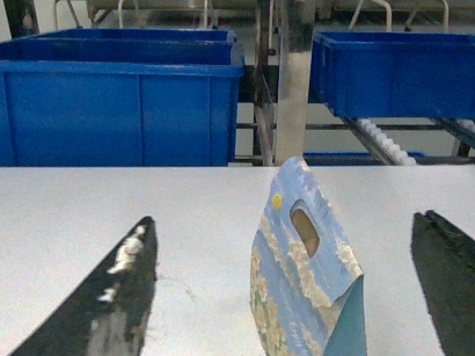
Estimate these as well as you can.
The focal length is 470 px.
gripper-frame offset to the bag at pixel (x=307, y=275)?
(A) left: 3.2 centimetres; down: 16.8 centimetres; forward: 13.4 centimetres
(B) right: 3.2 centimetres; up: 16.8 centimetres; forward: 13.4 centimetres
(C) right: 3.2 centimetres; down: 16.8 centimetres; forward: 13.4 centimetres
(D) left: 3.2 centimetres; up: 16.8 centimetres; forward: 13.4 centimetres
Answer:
C
